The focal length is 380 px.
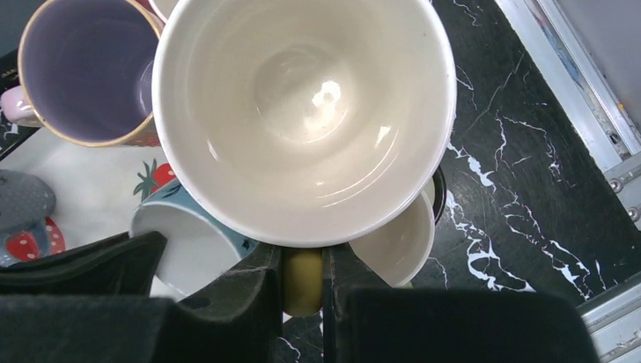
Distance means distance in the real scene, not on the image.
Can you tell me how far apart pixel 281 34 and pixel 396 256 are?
0.142 m

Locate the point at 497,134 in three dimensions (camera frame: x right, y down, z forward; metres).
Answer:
(0.144, -0.038, 0.308)

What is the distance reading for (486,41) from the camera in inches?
11.92

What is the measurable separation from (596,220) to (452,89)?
28.3cm

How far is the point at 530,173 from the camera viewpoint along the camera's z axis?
0.308 m

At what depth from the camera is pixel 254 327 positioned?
68 mm

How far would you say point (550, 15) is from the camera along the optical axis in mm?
317

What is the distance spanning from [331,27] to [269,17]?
21 millimetres

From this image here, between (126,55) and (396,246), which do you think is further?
(126,55)

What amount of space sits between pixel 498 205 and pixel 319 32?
0.246 metres

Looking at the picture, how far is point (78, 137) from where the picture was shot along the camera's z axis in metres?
0.216

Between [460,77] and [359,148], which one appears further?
[460,77]

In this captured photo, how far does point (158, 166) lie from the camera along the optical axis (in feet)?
1.090

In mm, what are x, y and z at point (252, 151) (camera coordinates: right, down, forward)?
(-24, -11, 134)

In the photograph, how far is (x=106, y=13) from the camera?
22.6 centimetres

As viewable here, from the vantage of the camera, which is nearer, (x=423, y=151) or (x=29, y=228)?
(x=423, y=151)

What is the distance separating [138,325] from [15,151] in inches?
15.52

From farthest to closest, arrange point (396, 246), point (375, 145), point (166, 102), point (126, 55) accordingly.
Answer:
1. point (126, 55)
2. point (396, 246)
3. point (375, 145)
4. point (166, 102)

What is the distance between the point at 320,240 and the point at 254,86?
0.062 metres

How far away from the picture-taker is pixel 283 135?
0.465ft

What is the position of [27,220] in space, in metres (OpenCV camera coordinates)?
(-0.233, 0.031, 0.304)

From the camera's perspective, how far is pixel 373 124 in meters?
0.132

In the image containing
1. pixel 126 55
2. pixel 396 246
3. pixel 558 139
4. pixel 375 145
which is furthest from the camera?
pixel 558 139
